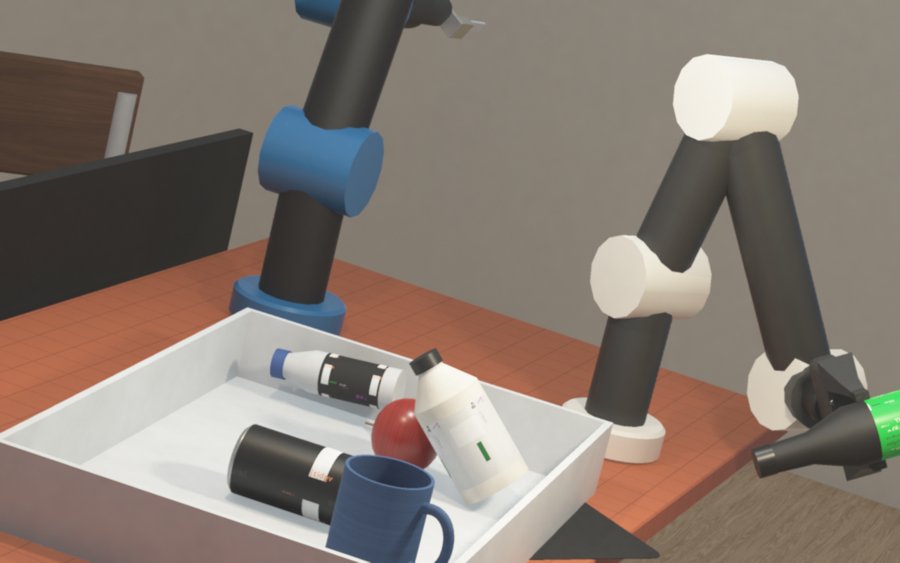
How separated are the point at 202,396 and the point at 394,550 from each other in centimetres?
47.8

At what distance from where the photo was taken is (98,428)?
2549 mm

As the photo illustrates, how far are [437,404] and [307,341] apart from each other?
0.907 feet

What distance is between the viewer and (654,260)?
2.884 metres

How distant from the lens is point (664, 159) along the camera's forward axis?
5824 mm

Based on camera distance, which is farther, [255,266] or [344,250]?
[344,250]

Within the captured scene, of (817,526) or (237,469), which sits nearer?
(237,469)

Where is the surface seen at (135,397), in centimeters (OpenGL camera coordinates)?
(-29.4, -10.9, -262.0)

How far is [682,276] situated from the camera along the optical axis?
2.904m

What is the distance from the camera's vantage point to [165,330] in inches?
118.52

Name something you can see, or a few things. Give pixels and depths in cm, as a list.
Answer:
- can (286, 472): 250.8 cm

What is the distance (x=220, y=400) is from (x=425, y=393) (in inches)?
10.31

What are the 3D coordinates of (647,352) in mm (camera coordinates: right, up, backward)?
(206, -74, -2923)

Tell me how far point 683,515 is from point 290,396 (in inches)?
102.31

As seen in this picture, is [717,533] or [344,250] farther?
[344,250]

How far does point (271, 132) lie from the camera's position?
3.070m

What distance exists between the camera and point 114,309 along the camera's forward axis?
3.042 m

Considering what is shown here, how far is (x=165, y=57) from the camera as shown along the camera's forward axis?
619.7 centimetres
